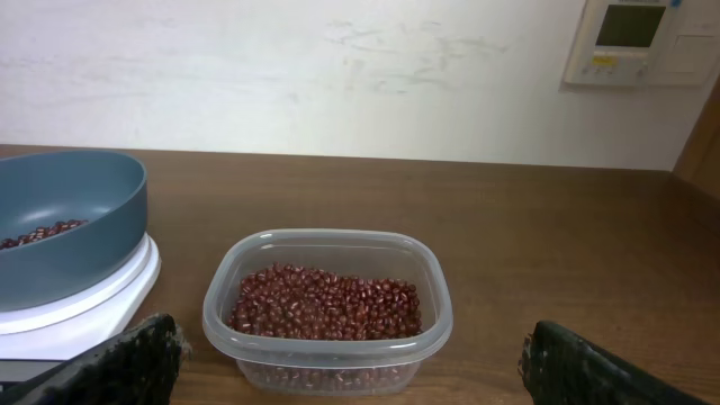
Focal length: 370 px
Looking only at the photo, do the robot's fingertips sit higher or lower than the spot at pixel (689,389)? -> higher
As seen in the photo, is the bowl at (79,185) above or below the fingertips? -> above
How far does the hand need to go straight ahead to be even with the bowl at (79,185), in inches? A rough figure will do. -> 10
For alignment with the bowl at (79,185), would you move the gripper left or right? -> left
